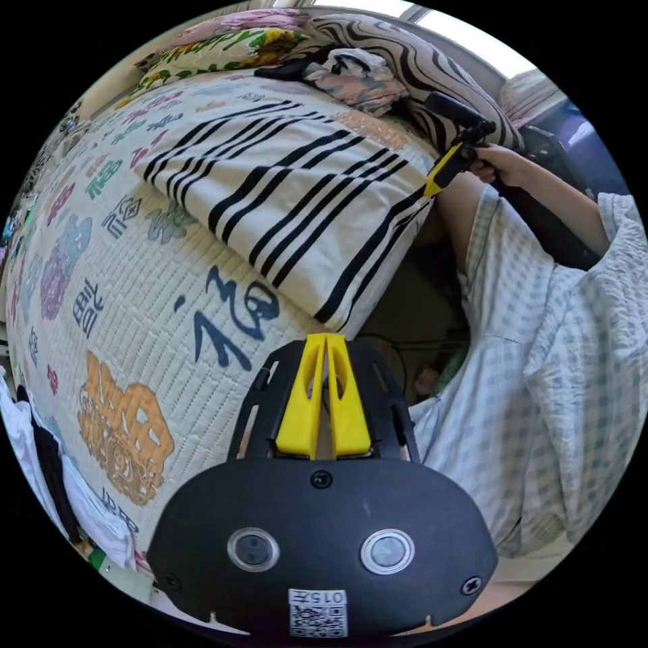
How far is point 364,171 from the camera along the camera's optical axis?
0.183 m

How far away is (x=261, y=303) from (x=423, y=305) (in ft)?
2.729

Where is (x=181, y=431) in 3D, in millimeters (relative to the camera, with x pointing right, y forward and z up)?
(-137, 130, -95)

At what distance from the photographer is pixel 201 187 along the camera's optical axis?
12.8 cm

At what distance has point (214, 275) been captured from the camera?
0.514ft

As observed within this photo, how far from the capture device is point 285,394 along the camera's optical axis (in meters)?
0.078

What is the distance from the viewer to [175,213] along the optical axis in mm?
143

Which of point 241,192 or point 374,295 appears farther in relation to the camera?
point 374,295

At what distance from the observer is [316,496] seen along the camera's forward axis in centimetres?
4.0

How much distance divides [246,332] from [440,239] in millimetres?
493

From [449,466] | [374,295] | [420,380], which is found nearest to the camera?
[449,466]

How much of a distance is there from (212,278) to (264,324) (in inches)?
2.66

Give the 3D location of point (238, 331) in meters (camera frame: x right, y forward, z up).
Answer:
(-0.080, 0.159, -0.002)

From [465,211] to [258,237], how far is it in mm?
354

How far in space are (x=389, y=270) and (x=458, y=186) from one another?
270 millimetres

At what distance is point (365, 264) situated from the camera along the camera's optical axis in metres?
0.176

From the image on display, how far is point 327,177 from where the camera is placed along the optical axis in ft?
0.535

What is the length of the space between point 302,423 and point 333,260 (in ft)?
0.460

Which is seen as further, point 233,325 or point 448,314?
point 448,314

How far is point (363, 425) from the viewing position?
6.7cm

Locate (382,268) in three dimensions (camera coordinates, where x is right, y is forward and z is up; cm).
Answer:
(6.8, 22.4, 7.6)

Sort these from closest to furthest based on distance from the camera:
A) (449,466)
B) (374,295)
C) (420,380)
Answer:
1. (449,466)
2. (374,295)
3. (420,380)

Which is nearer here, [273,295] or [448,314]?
[273,295]
